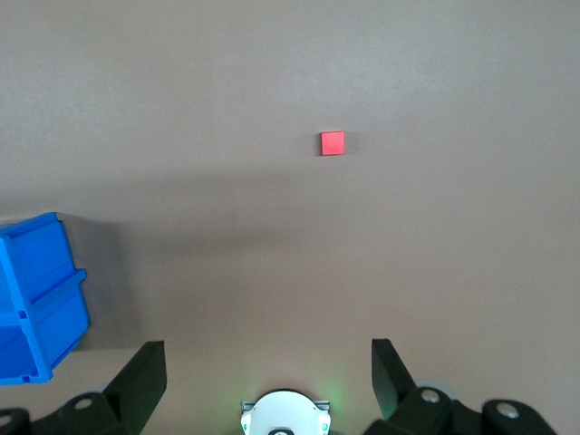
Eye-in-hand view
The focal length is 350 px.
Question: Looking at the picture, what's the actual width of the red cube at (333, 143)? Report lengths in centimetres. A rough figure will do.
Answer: 4 centimetres

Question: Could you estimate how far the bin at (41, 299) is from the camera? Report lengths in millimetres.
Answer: 553 millimetres

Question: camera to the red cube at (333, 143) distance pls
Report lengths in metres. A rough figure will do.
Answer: 0.56 metres

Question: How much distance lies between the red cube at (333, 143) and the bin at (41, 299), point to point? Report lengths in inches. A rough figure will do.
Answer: 21 inches

